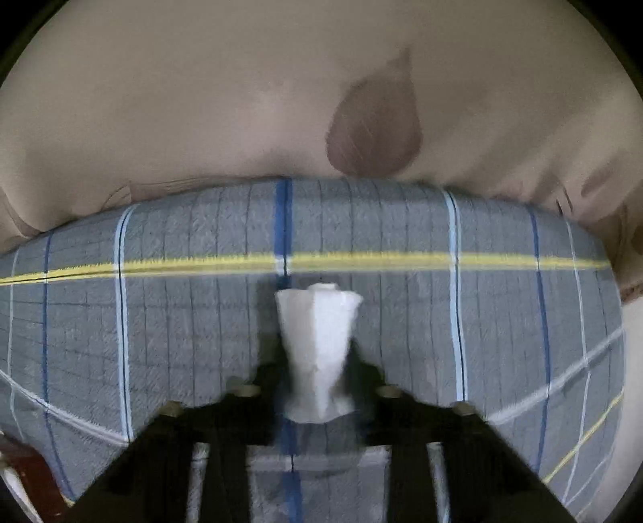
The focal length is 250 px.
Estimate, in the real 3D scene, the distance from the grey plaid cloth at (161,322) to point (395,288). I need it in millimetres. A rough figure will do. Return JSON. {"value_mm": 136}
Can you tell if the grey plaid cloth at (161,322) is more than 250mm away from the camera? Return JSON. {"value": false}
Work out which of point (284,107) and point (235,346) is closer to the camera. Return JSON. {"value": "point (284,107)"}
What distance separates point (186,342) from the camera? I need it in millimetres. A rough figure will do. Return JSON. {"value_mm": 119}
Point (395,288) is how far from the camera? I need it in millimetres. A rough figure will do. Return JSON. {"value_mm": 136}
